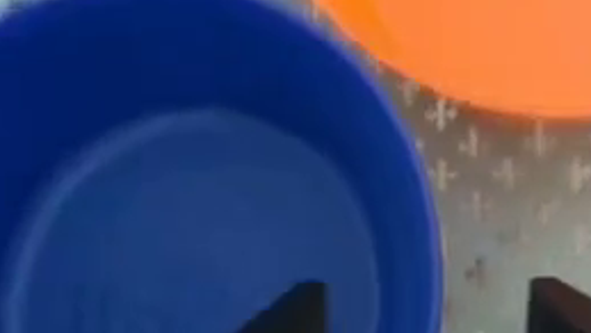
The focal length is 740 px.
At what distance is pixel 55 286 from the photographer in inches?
7.10

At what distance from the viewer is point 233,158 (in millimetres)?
177

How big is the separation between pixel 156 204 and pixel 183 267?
0.02 metres

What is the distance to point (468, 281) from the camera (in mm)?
178

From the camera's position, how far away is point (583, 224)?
0.17m

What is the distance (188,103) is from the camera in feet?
0.58

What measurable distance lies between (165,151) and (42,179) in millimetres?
29

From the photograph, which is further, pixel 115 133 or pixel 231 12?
pixel 115 133

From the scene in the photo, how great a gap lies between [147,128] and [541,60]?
0.10m

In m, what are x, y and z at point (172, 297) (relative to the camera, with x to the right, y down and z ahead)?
(-0.029, 0.031, 0.177)

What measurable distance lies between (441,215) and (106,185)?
8.3 centimetres

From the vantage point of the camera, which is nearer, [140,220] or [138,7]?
[138,7]

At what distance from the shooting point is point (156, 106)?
0.581 ft

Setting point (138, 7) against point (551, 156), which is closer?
point (138, 7)

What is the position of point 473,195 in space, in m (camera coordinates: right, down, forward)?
(0.045, 0.007, 0.183)

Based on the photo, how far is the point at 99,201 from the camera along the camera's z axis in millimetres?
183

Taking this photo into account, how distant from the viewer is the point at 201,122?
17.9 cm

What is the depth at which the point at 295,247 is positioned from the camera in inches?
6.67

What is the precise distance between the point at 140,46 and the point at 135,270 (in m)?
0.05

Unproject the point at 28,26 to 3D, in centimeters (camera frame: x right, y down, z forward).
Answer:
(-5.3, -2.8, 15.3)

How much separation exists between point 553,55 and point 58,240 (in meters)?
0.13
